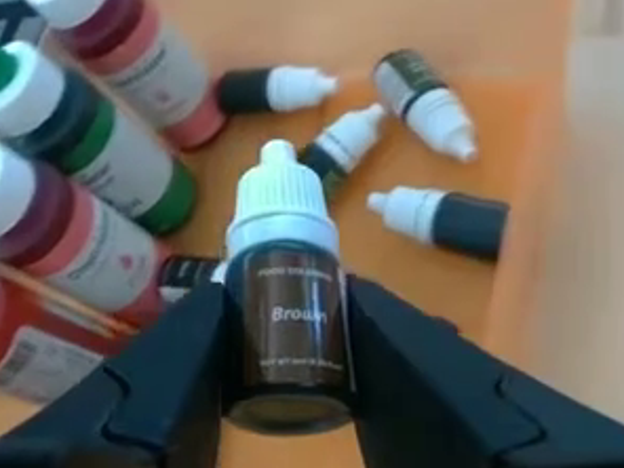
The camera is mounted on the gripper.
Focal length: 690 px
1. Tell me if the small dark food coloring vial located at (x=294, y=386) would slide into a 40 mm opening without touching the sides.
Yes
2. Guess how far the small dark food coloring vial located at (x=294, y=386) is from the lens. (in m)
I'd say 0.088 m.
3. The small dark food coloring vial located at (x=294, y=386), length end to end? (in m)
I'd guess 0.047 m.
